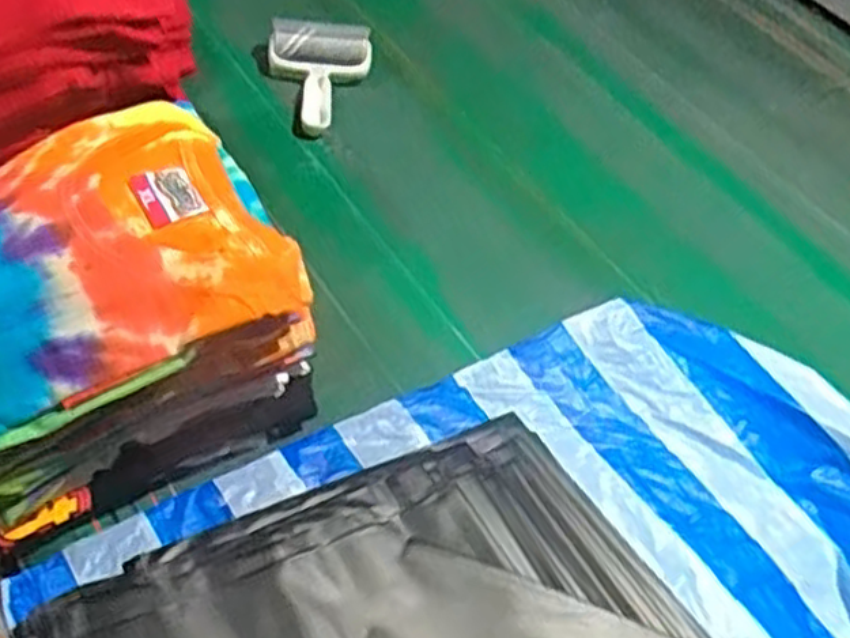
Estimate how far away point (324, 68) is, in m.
0.998
